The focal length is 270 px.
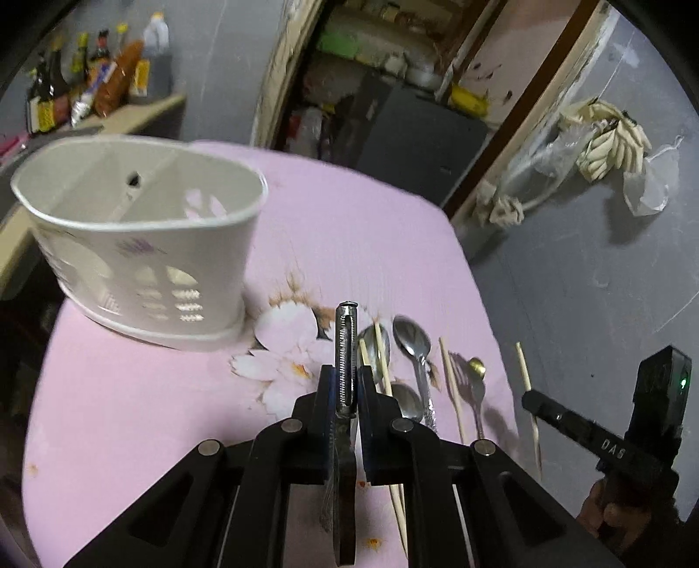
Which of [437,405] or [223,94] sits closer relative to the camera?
[437,405]

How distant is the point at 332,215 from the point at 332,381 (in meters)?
0.25

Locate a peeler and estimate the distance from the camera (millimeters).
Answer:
(346, 350), 120 millimeters

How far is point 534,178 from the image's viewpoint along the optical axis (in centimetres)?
60.8

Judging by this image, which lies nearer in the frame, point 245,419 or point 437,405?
point 245,419

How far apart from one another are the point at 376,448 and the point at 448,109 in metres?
1.18

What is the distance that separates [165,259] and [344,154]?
130.5cm

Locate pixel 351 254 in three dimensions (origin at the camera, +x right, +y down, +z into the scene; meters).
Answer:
(0.006, -0.056, 0.296)

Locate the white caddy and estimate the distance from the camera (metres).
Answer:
[144,245], 0.089 metres

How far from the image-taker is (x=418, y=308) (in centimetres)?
29.4

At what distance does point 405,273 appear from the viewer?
0.32 m

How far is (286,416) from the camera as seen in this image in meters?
0.18

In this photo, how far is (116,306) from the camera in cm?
12.6

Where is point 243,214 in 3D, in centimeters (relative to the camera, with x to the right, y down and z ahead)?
(-4.2, -3.7, 10.2)

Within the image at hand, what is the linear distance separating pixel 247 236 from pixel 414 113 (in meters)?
1.05

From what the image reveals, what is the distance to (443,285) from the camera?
33.6 cm

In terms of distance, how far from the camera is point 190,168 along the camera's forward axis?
0.402 ft

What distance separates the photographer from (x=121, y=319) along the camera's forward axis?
0.14 meters

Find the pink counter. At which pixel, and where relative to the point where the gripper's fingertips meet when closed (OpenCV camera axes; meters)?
(350, 245), offset (0.006, -0.103, 0.173)

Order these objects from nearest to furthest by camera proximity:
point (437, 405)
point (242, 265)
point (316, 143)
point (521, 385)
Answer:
point (242, 265) → point (437, 405) → point (521, 385) → point (316, 143)
